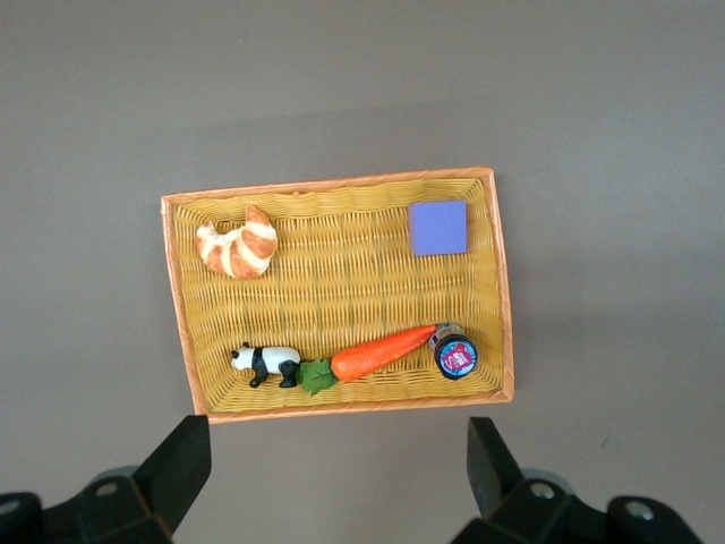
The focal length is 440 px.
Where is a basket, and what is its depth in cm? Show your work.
Pixel: (343, 283)
Endpoints: (175, 311), (506, 282)
Apparent size = sqrt((506 - 175)**2 + (311 - 282)**2) = 332 px
Physical size ~ 39.5 cm
Distance from the camera = focal length * physical size / apparent size = 440 * 39.5 / 332 = 52.3 cm
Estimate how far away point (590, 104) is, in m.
0.556
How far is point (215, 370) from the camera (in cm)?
56.6
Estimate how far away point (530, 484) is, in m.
0.109
